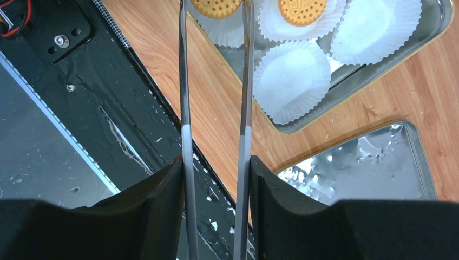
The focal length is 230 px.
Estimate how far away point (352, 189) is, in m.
0.31
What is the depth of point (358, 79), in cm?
25.0
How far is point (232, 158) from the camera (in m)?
0.30
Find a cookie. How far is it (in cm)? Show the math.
Pixel: (300, 11)
Edges: (281, 13), (321, 13)
Size in the image = 321 − 281 = 40 px
True size ≈ 4.1 cm
Depth = focal length × true size / size in the image = 230 × 4.1 / 40 = 23.6 cm
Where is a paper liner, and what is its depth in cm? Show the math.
Pixel: (292, 76)
Edges: (258, 102), (325, 55)
Size in the image = √((325 − 258)² + (102 − 55)²) = 82 px
True size ≈ 8.7 cm
Depth = focal length × true size / size in the image = 230 × 8.7 / 82 = 24.4 cm
